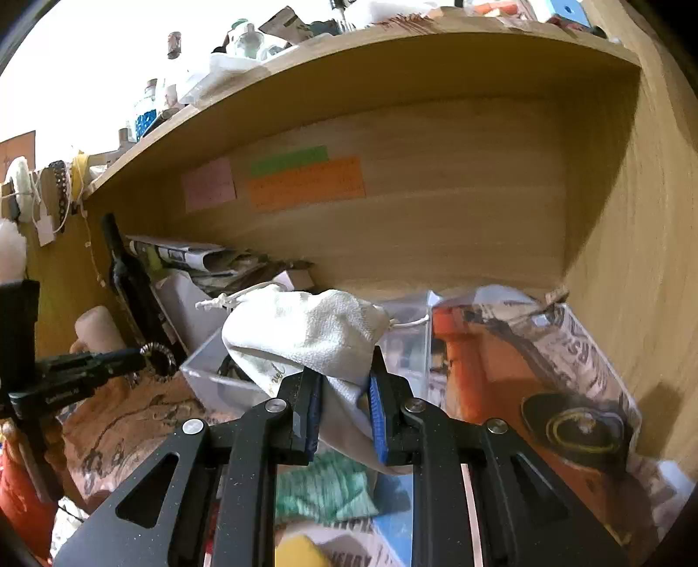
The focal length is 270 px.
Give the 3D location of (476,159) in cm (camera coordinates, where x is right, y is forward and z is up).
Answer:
(18.8, 31.3, 18.2)

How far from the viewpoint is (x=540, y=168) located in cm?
28.0

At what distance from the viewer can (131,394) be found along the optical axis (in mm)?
329

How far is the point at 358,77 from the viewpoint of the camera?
0.627ft

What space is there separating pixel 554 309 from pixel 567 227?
13.2 centimetres

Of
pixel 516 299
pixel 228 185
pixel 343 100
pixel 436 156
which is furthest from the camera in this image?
pixel 228 185

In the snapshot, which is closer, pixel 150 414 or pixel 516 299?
pixel 150 414

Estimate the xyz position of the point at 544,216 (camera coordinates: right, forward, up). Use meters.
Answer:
(0.301, 0.307, 0.108)

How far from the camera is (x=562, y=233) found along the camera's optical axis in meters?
0.304

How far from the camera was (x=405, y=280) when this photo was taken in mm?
429

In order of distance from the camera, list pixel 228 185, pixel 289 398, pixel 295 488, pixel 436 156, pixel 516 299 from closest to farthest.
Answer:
pixel 289 398 < pixel 295 488 < pixel 436 156 < pixel 516 299 < pixel 228 185

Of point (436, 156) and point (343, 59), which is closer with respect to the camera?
point (343, 59)

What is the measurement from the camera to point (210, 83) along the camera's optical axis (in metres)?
0.154

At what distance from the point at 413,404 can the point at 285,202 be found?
1.373 ft

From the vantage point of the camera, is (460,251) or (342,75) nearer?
(342,75)

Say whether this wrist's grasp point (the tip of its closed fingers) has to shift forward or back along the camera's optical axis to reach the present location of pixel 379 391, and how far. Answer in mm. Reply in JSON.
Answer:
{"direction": "back", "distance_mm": 43}

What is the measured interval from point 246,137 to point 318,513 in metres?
0.466

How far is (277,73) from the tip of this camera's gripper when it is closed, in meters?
0.207

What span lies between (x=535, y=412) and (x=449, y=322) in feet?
0.697

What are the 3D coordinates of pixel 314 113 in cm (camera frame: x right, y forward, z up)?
(-3.7, 30.2, 23.4)

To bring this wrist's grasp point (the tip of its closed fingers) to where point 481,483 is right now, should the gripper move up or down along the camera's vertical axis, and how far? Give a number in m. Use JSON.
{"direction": "down", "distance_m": 0.016}

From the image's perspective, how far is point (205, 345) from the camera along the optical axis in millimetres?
293

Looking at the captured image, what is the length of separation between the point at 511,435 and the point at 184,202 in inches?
24.91

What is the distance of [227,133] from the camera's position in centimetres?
29.2

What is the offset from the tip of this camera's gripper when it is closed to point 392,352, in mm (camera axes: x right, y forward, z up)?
(68, 229, -50)

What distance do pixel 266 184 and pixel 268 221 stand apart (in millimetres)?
68

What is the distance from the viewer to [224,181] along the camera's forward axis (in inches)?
17.65
